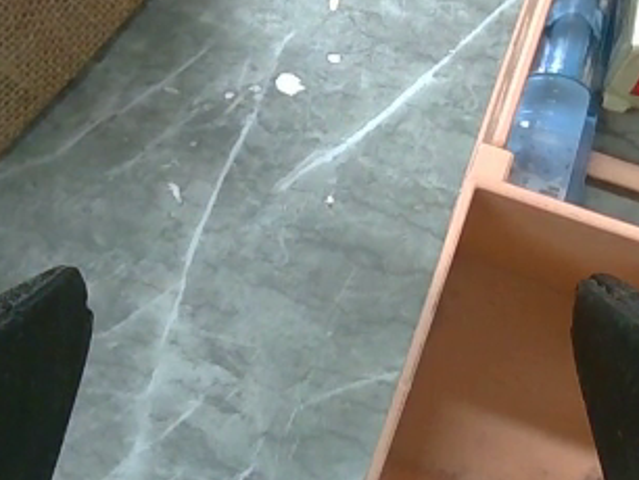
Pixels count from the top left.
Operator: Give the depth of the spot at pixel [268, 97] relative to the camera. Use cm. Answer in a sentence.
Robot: The spot at pixel [268, 97] appears at a camera distance of 24.6 cm.
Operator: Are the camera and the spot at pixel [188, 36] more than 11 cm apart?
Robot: Yep.
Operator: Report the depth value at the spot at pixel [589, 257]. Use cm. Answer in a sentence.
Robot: As far as I can tell, the spot at pixel [589, 257] is 17.0 cm from the camera.
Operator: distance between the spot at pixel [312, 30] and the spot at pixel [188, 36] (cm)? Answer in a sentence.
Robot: As the crow flies, the spot at pixel [312, 30] to the spot at pixel [188, 36] is 3.8 cm.
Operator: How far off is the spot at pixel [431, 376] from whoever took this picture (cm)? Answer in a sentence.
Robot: From the lens, the spot at pixel [431, 376] is about 22.5 cm away.
